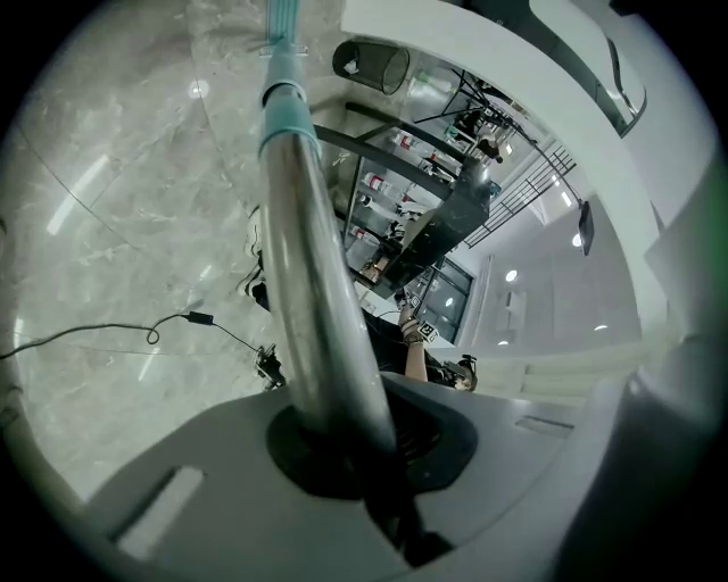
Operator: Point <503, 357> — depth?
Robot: 189.0 centimeters
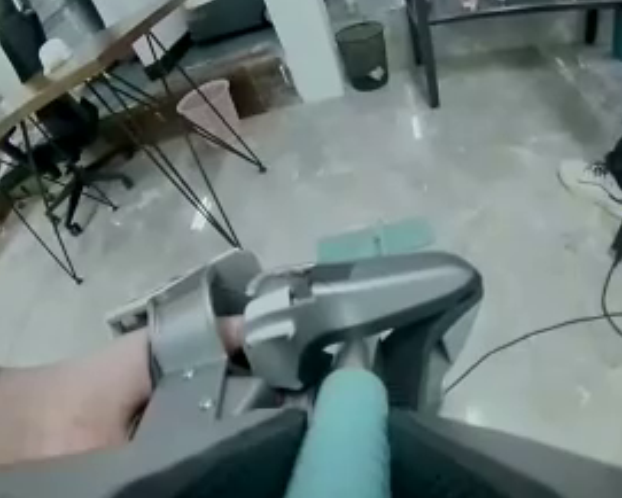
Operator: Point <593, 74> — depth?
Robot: 119.1 centimeters
